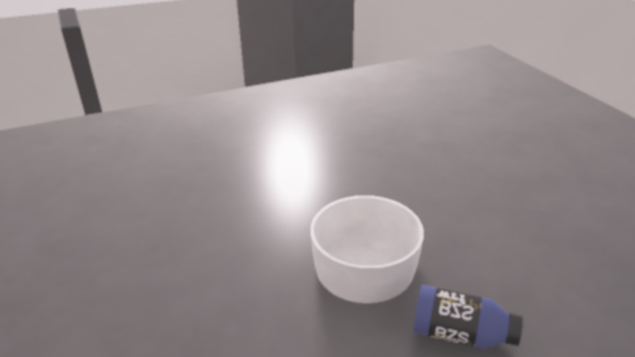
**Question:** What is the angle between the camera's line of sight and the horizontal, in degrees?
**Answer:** 34°

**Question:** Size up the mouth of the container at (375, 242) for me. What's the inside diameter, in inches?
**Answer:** 5 in

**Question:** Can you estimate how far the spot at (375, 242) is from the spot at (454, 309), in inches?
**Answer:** 7 in

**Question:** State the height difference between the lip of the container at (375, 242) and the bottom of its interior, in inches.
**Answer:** 2 in

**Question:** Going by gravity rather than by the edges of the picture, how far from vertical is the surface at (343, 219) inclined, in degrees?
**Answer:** 5°

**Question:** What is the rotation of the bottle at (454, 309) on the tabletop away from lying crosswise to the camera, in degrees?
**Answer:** 19°

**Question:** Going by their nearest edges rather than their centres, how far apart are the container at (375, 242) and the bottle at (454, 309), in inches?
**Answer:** 1 in

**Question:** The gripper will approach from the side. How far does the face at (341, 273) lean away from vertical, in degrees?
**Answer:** 3°

